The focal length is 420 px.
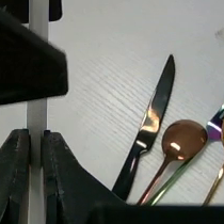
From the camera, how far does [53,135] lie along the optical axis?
0.446ft

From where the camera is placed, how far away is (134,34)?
1.684ft

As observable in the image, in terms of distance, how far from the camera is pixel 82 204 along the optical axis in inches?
3.26

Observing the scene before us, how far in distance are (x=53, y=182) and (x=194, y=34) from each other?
0.43 meters

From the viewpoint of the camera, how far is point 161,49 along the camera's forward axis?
0.50m

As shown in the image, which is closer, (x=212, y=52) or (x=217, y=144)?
(x=217, y=144)

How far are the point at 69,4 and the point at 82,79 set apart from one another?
0.12 metres

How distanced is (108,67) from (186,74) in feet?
0.29

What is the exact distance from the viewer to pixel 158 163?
17.53 inches

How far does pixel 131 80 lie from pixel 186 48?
0.07m

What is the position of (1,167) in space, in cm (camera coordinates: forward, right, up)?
(10.3, -2.7, -1.4)

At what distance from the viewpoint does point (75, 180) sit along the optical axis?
96mm

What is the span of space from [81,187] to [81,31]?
0.45 meters

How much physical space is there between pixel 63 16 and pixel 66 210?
0.49 m

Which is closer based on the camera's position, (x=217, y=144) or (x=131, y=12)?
(x=217, y=144)

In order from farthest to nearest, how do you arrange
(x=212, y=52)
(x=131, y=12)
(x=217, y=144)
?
(x=131, y=12) > (x=212, y=52) > (x=217, y=144)

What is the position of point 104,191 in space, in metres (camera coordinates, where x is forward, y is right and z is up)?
(0.092, -0.002, -0.017)

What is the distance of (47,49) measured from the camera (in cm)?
11.2

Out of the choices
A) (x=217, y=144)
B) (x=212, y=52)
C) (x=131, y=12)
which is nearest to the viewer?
(x=217, y=144)

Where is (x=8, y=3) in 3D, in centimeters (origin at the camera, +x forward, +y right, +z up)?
(15.8, -4.0, 4.2)

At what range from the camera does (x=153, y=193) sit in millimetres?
434

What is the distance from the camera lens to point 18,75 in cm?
11.2
